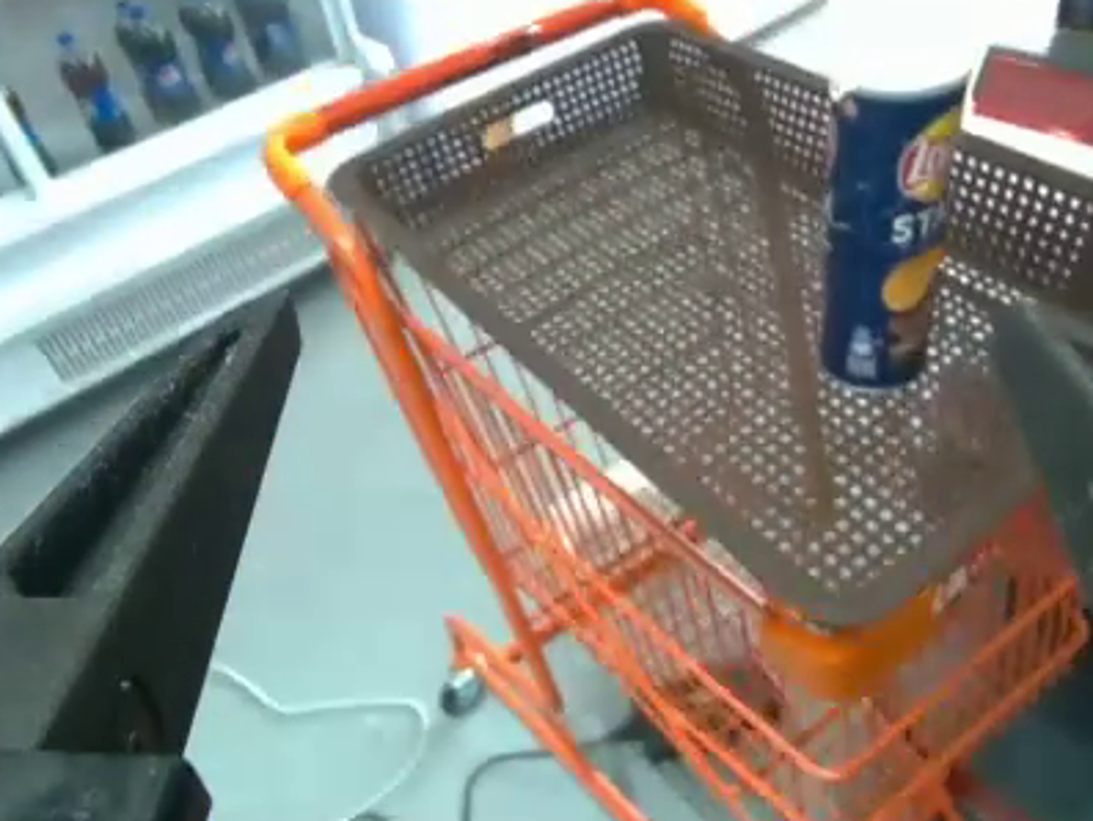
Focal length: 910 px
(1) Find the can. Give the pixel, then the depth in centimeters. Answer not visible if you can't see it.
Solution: column 896, row 230, 46.3 cm
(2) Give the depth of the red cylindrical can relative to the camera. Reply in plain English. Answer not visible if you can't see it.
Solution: not visible
